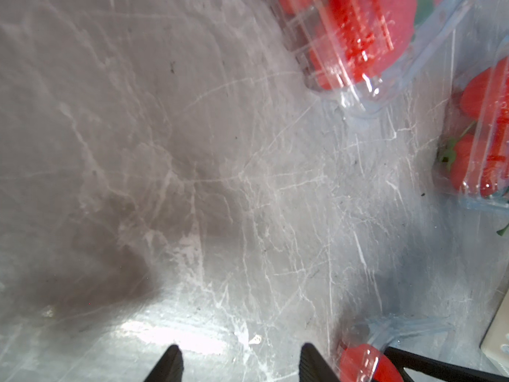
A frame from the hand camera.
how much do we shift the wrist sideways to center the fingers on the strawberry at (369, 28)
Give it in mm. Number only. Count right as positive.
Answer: 47
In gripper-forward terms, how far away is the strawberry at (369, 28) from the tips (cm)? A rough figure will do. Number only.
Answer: 5
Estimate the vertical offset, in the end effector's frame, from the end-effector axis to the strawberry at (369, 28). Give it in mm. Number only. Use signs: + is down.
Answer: -105
